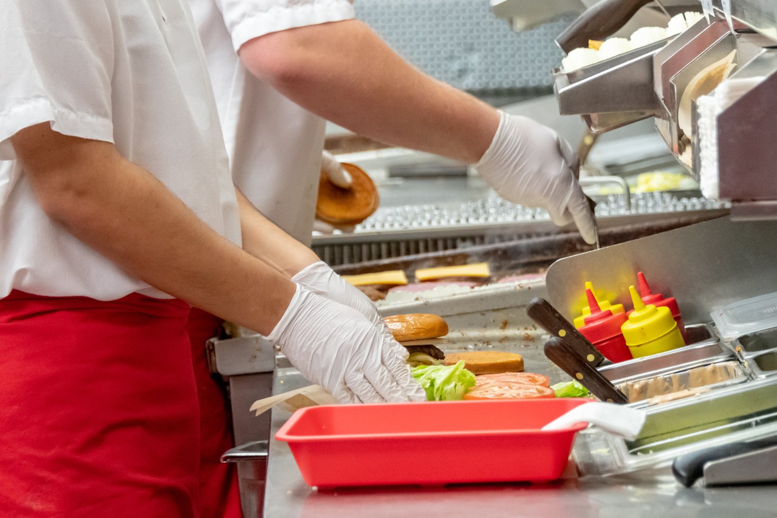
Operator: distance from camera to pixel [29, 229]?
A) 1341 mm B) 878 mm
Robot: A
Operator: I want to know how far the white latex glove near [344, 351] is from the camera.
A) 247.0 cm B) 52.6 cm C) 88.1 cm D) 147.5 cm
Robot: D
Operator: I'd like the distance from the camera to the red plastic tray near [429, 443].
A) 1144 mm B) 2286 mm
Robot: A
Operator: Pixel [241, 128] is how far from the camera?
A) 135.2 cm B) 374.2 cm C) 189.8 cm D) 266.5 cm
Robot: C
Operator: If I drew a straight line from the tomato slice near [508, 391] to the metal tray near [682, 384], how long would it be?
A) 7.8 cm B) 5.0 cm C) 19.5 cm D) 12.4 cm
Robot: C
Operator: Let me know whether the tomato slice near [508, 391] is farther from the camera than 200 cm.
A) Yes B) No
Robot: B
